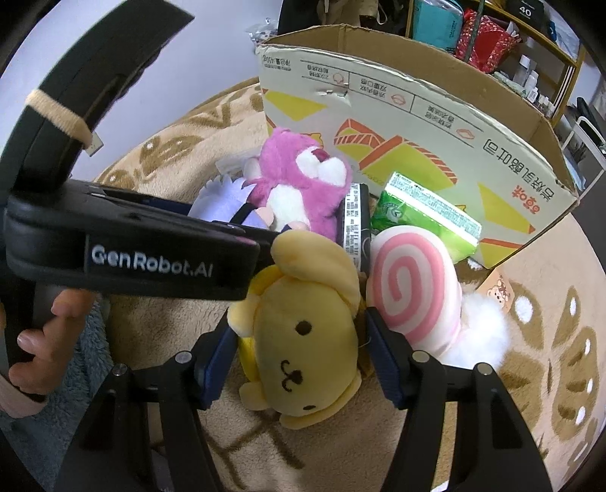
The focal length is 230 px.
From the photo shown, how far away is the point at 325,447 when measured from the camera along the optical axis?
11.6cm

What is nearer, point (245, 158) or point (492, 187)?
point (492, 187)

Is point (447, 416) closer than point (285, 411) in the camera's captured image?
No

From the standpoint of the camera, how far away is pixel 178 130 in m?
0.281

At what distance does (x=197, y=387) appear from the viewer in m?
0.062

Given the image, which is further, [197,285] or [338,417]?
[338,417]

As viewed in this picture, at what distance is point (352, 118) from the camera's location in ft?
0.451

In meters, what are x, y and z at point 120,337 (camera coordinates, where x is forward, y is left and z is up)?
(0.148, 0.159, -0.075)

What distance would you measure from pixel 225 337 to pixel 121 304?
0.501 ft

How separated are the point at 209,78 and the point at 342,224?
3.703 feet

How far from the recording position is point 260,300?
0.098m

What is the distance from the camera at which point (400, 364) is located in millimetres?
70

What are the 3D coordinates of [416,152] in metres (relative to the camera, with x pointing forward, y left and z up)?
(0.127, -0.073, 0.063)

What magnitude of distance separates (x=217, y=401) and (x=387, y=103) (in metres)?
0.223

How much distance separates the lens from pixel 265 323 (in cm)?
9.2

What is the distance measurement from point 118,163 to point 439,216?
1.366ft

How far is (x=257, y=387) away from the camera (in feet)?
0.304
